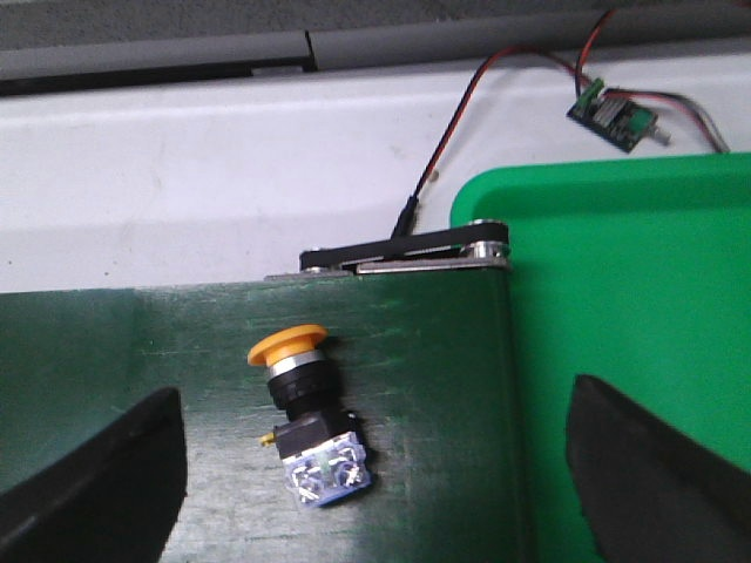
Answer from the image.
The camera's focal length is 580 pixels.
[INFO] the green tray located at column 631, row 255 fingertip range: 29.0cm
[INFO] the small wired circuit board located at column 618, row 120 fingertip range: 34.0cm
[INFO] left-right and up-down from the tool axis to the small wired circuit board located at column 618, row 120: 15.9cm right; 2.7cm up
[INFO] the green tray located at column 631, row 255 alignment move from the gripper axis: 15.5cm right; 4.7cm down
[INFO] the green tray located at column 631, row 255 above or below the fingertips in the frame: above
